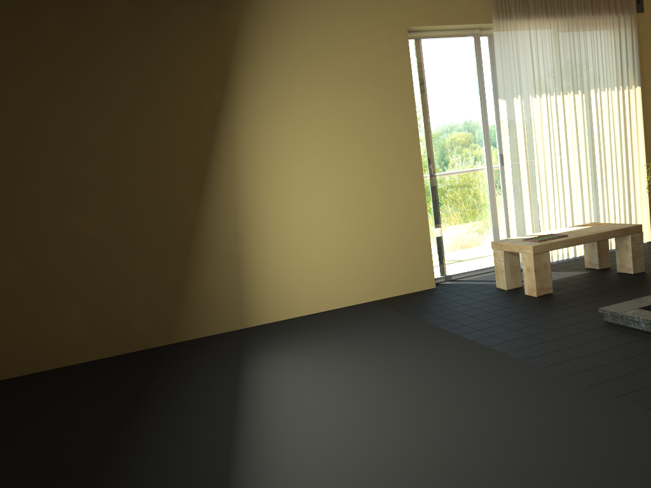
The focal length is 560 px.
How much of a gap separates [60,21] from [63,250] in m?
1.62

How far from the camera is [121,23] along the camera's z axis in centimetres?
411

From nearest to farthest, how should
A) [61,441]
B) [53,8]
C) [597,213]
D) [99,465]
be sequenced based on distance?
[99,465]
[61,441]
[53,8]
[597,213]

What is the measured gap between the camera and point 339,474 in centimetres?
214

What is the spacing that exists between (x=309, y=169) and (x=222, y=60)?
1091 mm

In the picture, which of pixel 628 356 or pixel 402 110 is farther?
pixel 402 110

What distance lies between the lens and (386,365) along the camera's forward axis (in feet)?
10.7

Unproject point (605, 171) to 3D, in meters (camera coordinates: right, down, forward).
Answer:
(2.81, -0.65, 5.67)

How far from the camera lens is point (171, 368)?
3.73 meters

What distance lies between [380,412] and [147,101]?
9.43 feet

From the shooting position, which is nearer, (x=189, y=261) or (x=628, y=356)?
(x=628, y=356)

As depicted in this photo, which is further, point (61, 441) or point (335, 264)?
point (335, 264)

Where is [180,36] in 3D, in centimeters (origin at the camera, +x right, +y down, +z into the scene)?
(-109, -150, 425)

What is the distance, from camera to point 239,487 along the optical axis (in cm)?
214

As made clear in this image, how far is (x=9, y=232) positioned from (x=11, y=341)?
0.77 meters

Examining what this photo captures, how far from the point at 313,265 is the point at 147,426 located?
2.16 m

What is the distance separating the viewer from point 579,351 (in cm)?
308

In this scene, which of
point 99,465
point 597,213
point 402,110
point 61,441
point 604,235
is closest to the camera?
point 99,465

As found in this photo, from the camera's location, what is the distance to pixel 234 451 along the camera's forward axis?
8.01 ft

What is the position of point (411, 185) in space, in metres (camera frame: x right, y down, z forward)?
(0.76, -0.44, 4.98)

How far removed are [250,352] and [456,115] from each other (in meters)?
2.97

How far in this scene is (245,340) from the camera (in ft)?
13.7

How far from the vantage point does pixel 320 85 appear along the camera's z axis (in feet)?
15.2
